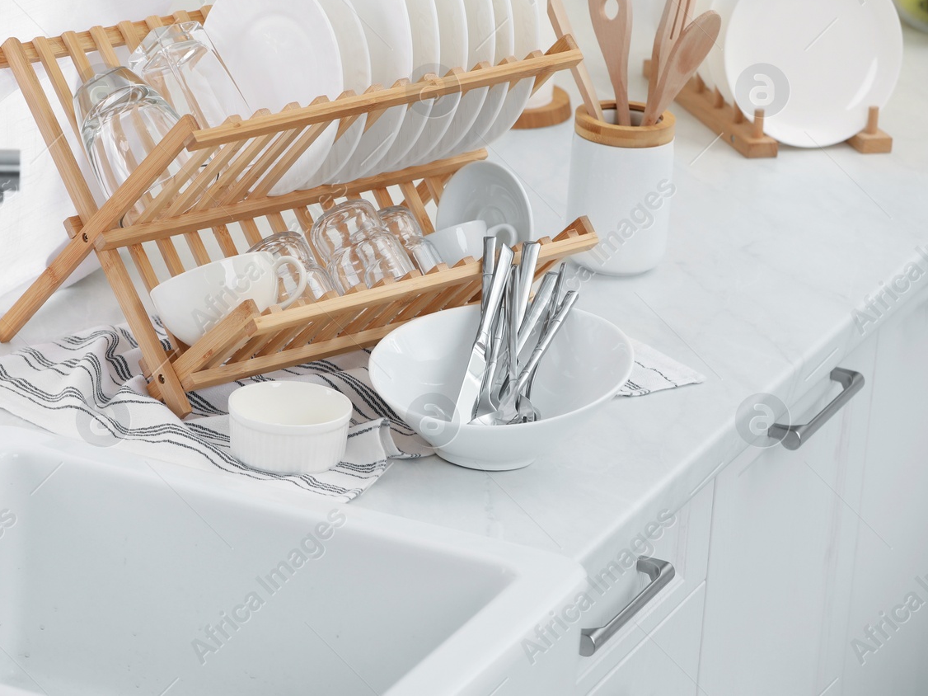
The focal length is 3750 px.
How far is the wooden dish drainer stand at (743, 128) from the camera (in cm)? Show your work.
Edge pixels: (642, 72), (878, 124)
Actual size ≈ 23.9 cm
Size in the image = √((878 - 642)² + (124 - 72)²) = 242 px
Distance from the camera = focal length · actual size / size in the image = 3750 · 23.9 / 242 = 370.4 cm
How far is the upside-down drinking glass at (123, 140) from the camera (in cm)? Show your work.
Edge pixels: (88, 80), (142, 211)
Actual size ≈ 11.9 cm
Size in the image = √((142 - 88)² + (211 - 80)²) = 142 px
Distance from the camera = focal length · actual size / size in the image = 3750 · 11.9 / 142 = 314.3 cm
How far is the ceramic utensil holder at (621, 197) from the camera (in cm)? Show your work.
Edge pixels: (612, 100), (596, 273)
Actual size ≈ 15.6 cm
Size in the image = √((612 - 596)² + (273 - 100)²) = 174 px
Distance from the camera = focal length · actual size / size in the image = 3750 · 15.6 / 174 = 336.2 cm
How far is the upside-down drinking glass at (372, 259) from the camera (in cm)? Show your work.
Edge pixels: (329, 272), (402, 246)
Actual size ≈ 6.6 cm
Size in the image = √((402 - 329)² + (272 - 246)²) = 77 px
Distance from the camera = focal length · actual size / size in the image = 3750 · 6.6 / 77 = 321.4 cm
